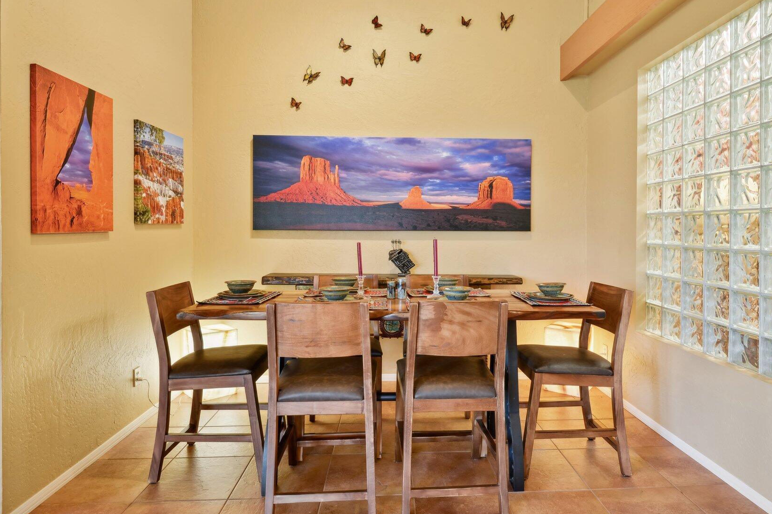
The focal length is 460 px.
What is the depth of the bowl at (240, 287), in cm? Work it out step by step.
Edge pixels: (225, 283), (255, 283)
Real size ≈ 17.2 cm
Size in the image = 255 - 225 = 30 px
Distance from the camera = focal length × real size / size in the image = 460 × 17.2 / 30 = 263.7 cm
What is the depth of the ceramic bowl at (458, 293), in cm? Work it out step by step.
Edge pixels: (440, 288), (472, 288)
Real size ≈ 17.4 cm
Size in the image = 472 - 440 = 32 px
Distance from the camera = focal length × real size / size in the image = 460 × 17.4 / 32 = 250.1 cm
